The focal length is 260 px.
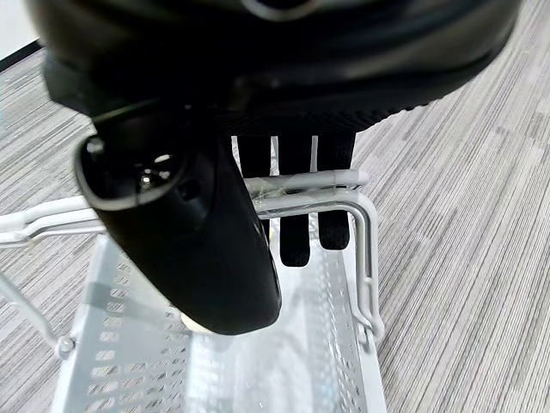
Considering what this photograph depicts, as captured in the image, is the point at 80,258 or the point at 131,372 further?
the point at 80,258

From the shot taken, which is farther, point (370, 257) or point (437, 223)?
point (437, 223)

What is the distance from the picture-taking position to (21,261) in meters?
0.786

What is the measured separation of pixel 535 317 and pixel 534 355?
0.081 m

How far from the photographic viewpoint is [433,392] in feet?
1.617

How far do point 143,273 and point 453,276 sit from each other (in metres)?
0.711

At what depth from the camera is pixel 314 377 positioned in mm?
326

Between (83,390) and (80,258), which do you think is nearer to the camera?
(83,390)

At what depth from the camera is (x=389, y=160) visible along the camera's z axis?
809mm

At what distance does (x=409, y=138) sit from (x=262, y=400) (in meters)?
0.841

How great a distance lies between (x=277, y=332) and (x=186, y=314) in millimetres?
323

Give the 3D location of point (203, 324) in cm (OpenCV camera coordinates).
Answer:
(-2.1, 3.3, 7.7)

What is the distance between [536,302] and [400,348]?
0.316 m

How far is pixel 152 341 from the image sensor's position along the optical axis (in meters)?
0.318

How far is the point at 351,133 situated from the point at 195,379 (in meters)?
0.378

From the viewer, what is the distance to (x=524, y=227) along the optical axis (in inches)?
25.20

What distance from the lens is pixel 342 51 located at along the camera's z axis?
1.67 inches

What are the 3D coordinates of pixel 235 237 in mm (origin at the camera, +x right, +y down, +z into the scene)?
(-9, 6, 61)

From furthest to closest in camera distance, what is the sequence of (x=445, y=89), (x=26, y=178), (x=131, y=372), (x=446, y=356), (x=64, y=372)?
(x=26, y=178)
(x=446, y=356)
(x=131, y=372)
(x=64, y=372)
(x=445, y=89)

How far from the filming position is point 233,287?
6.8 centimetres

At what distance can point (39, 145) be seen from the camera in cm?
111.9

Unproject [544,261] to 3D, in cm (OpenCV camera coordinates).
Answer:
(62.5, 10.9, 59.2)

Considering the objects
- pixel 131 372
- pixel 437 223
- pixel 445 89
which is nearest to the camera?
pixel 445 89
